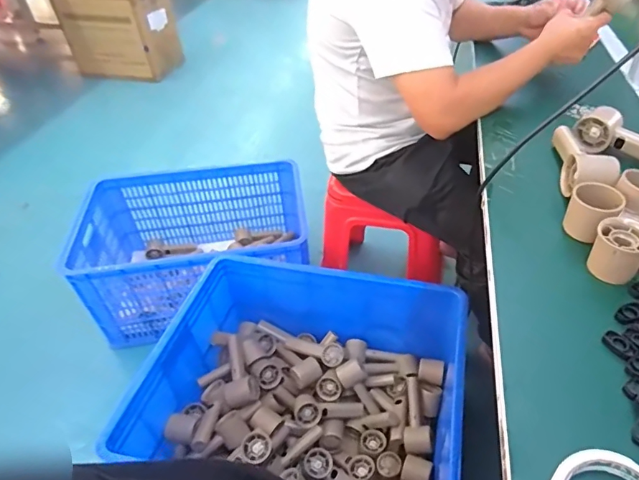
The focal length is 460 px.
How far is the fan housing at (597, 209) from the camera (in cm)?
55.9
